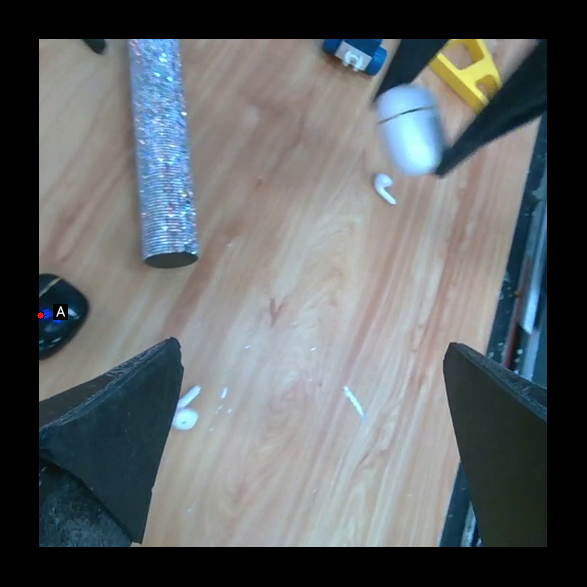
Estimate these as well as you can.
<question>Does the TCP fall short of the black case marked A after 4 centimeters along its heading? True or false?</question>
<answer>true</answer>
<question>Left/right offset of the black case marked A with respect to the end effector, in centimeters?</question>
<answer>left 17.0</answer>
